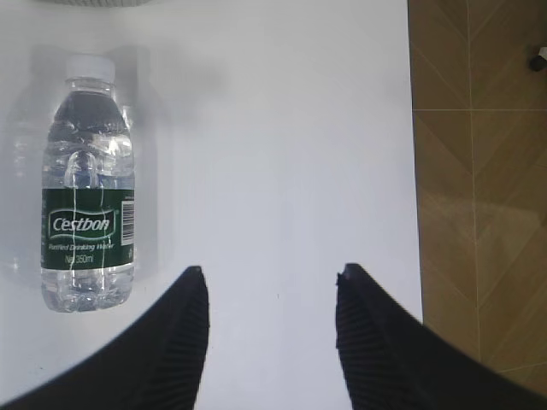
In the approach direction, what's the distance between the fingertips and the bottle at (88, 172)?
17 cm
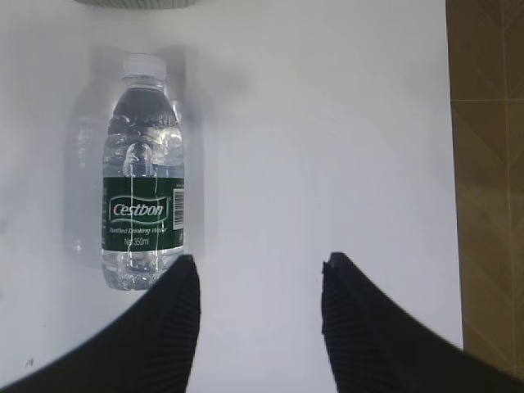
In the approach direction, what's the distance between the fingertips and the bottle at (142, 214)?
16 cm
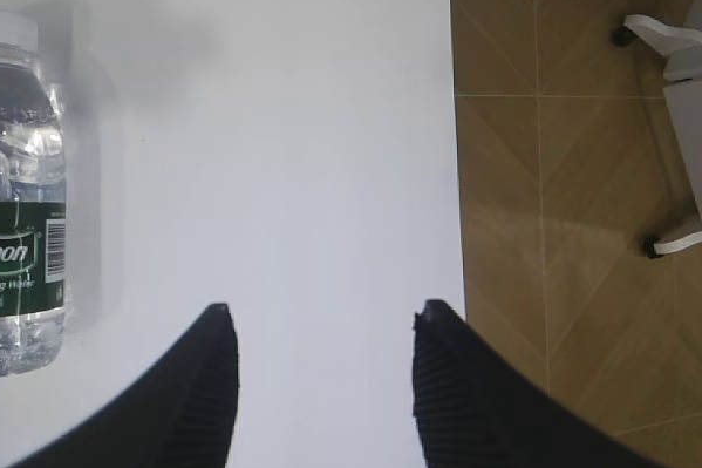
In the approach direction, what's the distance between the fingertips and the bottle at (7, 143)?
17 cm
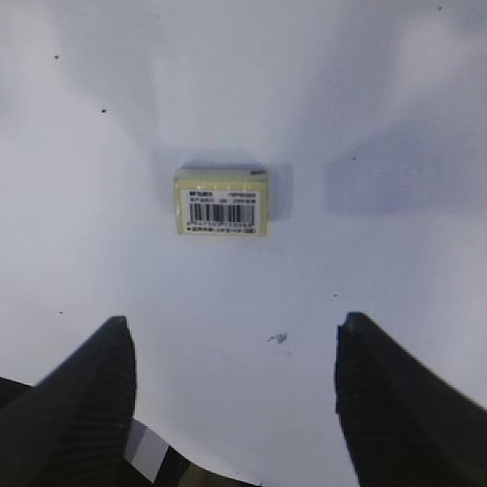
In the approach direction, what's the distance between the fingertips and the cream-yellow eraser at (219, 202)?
6 cm
